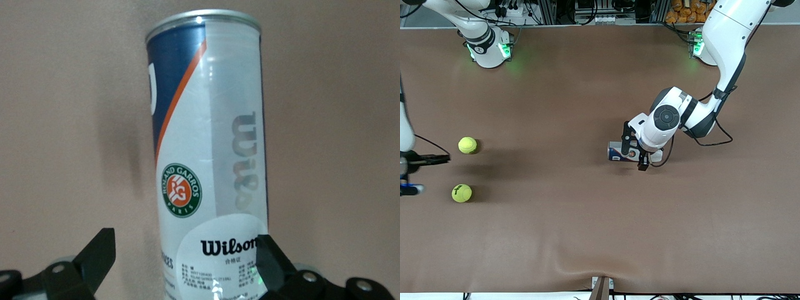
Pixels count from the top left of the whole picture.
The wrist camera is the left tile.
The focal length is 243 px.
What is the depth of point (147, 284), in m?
0.208
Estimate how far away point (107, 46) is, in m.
0.194
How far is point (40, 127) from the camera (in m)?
0.197
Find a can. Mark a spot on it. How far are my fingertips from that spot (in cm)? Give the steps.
Where the fingertips would meet: at (186, 244), depth ≈ 16.4 cm
Can: at (209, 156), depth ≈ 12.7 cm
Ahead = object depth - fingertip depth = 12.7 - 16.4 = -3.7 cm
Right of the fingertips ≈ 1.4 cm
Down from the fingertips ≈ -6.0 cm
Distance = √(ahead² + right² + down²) = √((-3.7)² + 1.4² + (-6.0)²) = 7.2 cm
